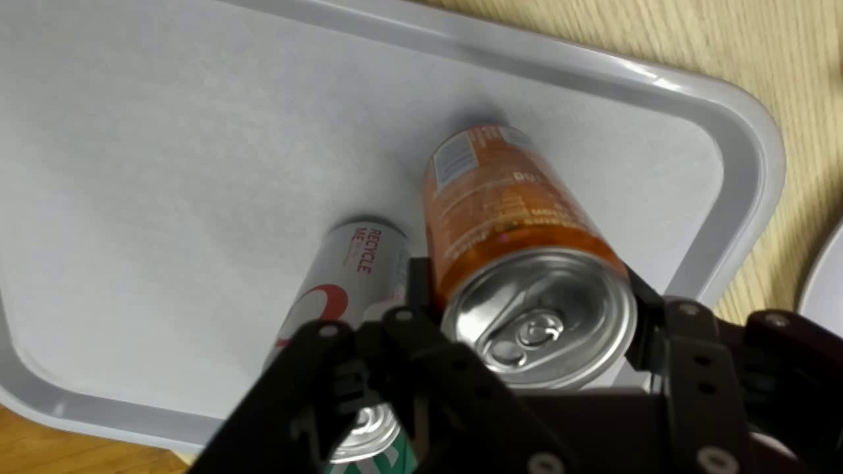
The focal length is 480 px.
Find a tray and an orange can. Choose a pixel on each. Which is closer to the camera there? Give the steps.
Tray: at (218, 126), depth ≈ 23.4 cm
Orange can: at (531, 282), depth ≈ 13.2 cm
Compare the depths: 13.2 < 23.4
Closer: orange can
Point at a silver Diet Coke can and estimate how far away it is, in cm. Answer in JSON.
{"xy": [355, 278], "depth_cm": 20.5}
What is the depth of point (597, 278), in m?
0.131
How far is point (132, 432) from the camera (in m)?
0.319
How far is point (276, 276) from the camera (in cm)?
27.4
